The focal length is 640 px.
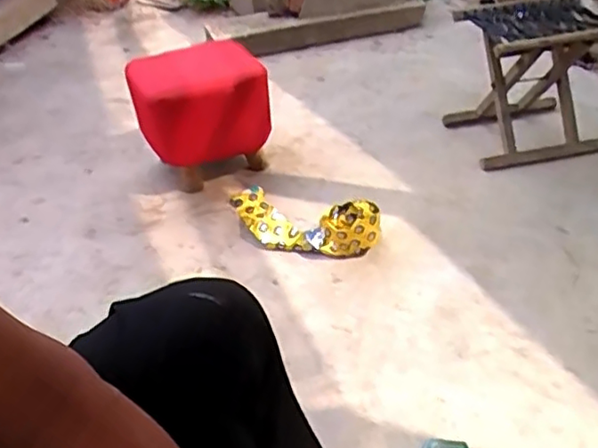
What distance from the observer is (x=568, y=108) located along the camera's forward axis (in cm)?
162.4

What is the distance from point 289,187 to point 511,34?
0.600 metres

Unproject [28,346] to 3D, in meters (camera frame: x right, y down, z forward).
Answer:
(-0.144, 0.065, 0.338)

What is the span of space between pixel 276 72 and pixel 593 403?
1.371m

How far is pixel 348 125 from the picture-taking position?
5.493ft

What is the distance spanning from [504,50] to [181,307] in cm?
108.7

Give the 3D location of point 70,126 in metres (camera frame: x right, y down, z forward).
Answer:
(-0.659, -0.281, 1.836)

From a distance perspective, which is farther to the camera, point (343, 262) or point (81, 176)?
point (81, 176)

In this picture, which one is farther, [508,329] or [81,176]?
[81,176]

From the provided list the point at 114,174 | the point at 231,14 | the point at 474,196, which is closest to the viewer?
the point at 474,196

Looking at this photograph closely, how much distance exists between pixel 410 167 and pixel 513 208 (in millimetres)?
310

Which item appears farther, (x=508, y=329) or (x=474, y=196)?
(x=474, y=196)

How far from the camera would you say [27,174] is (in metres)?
1.522

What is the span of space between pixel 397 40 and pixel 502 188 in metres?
0.954

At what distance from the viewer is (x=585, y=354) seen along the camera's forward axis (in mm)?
1040

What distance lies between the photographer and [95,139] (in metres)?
1.771

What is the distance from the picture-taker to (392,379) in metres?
0.990

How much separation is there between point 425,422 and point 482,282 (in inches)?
13.97

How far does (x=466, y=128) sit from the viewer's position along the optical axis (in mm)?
1604

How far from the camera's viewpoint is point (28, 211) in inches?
55.74

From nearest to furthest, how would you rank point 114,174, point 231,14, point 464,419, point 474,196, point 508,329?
point 464,419 → point 508,329 → point 474,196 → point 114,174 → point 231,14

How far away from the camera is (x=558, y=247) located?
4.137ft

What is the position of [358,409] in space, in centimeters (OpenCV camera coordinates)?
(8.8, 27.6, 94.7)
